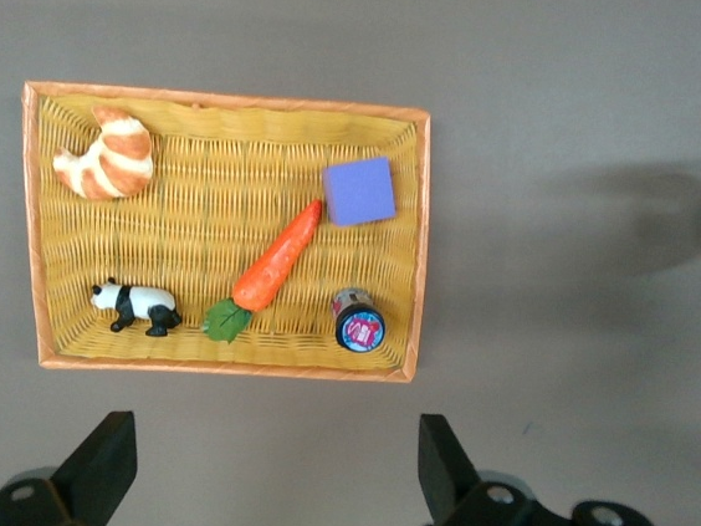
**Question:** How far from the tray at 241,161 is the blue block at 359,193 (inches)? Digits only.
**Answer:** 5.5

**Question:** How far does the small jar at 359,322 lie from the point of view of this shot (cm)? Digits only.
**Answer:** 47.2

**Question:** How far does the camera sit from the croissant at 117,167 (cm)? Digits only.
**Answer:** 47.5

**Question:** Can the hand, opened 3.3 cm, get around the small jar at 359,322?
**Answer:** No.

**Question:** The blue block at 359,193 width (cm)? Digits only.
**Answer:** 6.7

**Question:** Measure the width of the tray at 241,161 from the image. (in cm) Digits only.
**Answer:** 27.6

